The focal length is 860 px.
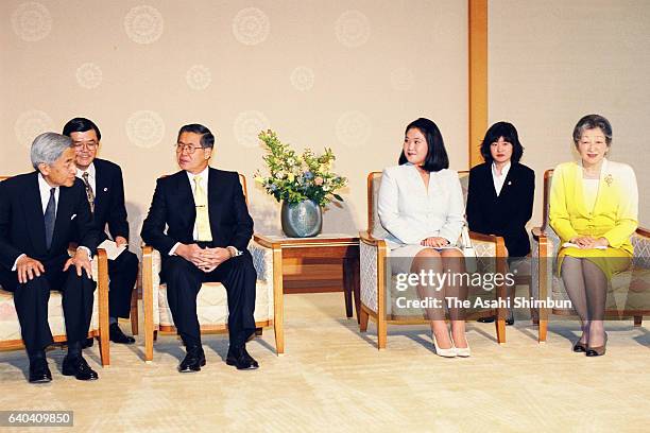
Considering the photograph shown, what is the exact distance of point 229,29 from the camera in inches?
269

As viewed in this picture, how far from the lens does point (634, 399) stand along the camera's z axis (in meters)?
3.80

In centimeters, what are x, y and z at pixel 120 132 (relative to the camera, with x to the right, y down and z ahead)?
(-159, -66, 673)

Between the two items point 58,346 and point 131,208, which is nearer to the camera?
point 58,346

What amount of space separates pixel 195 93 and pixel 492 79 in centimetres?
244

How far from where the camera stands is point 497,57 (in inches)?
282

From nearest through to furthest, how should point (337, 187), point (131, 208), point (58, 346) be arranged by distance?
point (58, 346) < point (337, 187) < point (131, 208)

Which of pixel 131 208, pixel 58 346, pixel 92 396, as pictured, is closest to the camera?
pixel 92 396

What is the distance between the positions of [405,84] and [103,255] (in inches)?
134

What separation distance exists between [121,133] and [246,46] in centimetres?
120

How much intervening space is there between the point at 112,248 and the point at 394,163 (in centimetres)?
277

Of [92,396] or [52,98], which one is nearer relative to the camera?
[92,396]

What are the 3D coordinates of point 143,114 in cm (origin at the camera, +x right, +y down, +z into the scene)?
(-141, -80, 675)

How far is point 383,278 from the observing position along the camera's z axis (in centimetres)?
489

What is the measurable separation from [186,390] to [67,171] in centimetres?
132

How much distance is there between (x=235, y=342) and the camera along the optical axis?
181 inches

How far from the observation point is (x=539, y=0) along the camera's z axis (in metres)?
7.19

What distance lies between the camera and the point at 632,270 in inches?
196

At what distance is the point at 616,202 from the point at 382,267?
1.43 metres

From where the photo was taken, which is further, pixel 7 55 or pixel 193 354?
pixel 7 55

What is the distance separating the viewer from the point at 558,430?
133 inches

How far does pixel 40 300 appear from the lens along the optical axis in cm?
427

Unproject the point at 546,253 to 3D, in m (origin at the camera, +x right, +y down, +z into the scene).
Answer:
(1.30, 0.21, 5.06)
